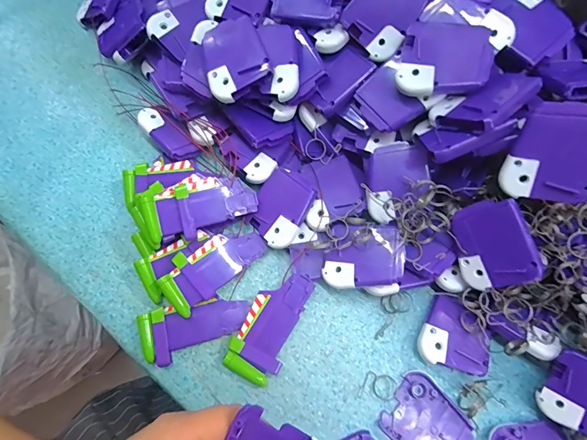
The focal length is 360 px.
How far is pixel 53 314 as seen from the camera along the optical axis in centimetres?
64.9

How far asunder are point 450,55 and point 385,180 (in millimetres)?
100

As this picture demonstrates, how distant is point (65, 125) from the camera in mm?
356

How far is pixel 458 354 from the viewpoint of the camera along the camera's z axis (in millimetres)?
277

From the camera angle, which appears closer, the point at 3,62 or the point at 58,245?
the point at 58,245

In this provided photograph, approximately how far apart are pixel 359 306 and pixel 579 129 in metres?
0.20

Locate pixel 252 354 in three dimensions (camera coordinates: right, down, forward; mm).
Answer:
(-32, 106, 280)

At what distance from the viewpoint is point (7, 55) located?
381 mm

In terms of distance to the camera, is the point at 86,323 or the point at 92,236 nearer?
the point at 92,236

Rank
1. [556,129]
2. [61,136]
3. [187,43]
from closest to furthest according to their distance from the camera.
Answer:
[556,129]
[187,43]
[61,136]

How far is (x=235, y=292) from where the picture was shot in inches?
11.97

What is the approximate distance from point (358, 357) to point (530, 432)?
13.6cm

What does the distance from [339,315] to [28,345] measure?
584 millimetres

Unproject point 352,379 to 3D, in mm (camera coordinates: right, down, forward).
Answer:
(47, 127, 284)

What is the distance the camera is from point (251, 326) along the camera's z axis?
0.936ft

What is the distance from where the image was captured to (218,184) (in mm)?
299

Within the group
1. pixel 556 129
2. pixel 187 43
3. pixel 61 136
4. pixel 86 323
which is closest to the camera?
pixel 556 129

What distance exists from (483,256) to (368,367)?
0.407 ft

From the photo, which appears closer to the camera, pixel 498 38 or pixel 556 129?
pixel 556 129

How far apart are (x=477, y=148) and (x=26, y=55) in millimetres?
451

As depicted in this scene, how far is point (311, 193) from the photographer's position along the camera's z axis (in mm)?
298

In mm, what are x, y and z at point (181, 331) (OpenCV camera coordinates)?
(-91, 90, 288)

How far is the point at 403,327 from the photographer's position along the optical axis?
0.30m
